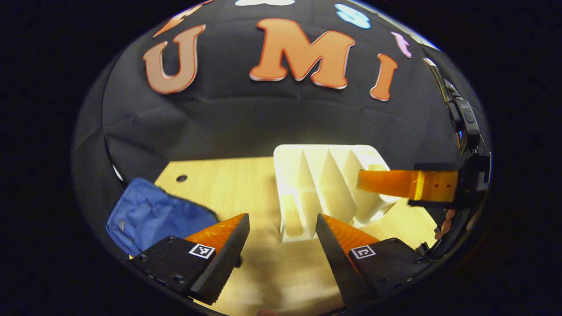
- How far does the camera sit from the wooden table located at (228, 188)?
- 488 mm.
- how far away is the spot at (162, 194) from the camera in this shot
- 307 mm.
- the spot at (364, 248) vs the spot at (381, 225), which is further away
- The spot at (381, 225).
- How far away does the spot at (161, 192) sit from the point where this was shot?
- 316 mm.
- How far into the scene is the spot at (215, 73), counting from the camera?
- 341 mm.
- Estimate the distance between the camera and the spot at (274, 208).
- 427 mm.
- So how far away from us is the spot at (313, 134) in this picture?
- 598 mm.
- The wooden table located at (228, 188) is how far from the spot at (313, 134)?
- 439 mm.
